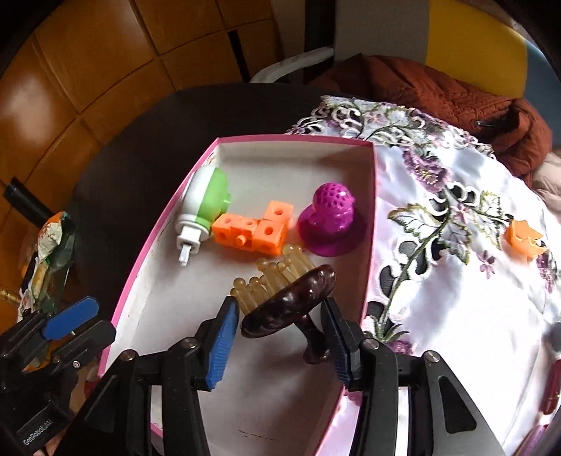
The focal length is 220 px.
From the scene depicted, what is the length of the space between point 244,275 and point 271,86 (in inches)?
16.33

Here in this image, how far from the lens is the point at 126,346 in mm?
153

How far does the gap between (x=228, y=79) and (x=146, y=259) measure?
3.513 ft

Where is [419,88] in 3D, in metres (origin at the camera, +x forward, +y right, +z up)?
(0.340, 0.349, 0.391)

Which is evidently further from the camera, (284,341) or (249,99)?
(249,99)

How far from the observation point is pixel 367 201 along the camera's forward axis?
177mm

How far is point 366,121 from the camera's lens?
23.9 cm

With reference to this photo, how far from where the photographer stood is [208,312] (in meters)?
0.16

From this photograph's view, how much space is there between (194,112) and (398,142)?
41.2 cm

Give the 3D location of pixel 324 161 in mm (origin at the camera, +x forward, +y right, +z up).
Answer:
(214, 48, 90)

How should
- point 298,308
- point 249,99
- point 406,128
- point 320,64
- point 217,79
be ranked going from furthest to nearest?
point 217,79, point 320,64, point 249,99, point 406,128, point 298,308

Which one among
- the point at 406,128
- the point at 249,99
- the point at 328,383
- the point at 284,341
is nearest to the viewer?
the point at 328,383

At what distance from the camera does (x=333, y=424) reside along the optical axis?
0.365ft

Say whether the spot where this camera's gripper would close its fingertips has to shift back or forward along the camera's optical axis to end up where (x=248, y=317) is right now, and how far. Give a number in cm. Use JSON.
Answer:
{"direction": "back", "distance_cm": 2.7}

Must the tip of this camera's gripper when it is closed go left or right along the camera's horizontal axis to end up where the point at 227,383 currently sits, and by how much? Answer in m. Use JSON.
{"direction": "left", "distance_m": 0.039}

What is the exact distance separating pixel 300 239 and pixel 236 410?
0.14 meters

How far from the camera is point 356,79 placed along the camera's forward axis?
1.500 ft

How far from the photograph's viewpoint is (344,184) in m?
0.20

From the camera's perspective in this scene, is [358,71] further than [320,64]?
No

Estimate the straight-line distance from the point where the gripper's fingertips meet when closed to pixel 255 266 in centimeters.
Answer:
5.3

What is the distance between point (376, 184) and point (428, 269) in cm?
8.5

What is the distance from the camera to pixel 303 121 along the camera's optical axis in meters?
0.27

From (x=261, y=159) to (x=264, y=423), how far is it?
0.844ft

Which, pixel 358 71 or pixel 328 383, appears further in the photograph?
pixel 358 71

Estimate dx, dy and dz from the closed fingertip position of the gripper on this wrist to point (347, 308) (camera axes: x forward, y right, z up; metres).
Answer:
(0.014, 0.048, -0.008)

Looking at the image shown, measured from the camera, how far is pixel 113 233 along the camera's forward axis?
0.25m

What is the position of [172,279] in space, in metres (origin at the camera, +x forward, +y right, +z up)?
(0.184, -0.100, -0.032)
